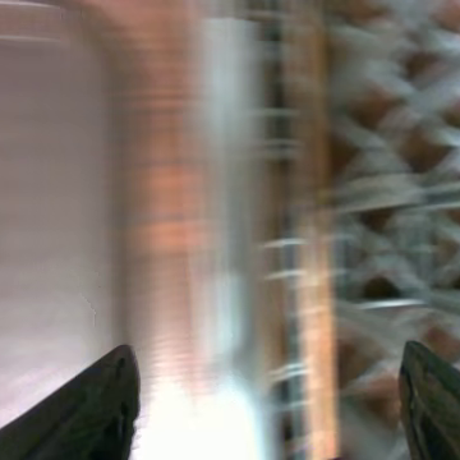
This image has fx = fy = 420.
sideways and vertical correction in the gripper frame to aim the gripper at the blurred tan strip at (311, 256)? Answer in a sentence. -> Shift 2.6 cm right and 3.5 cm down.
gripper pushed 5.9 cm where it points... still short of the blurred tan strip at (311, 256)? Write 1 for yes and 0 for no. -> 1
